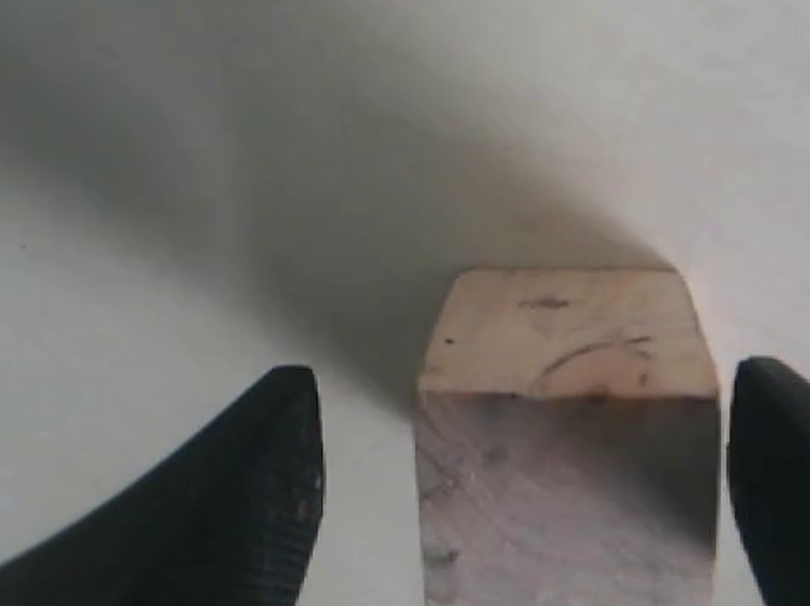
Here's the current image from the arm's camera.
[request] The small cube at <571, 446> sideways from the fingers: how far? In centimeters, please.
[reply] 0.6 right
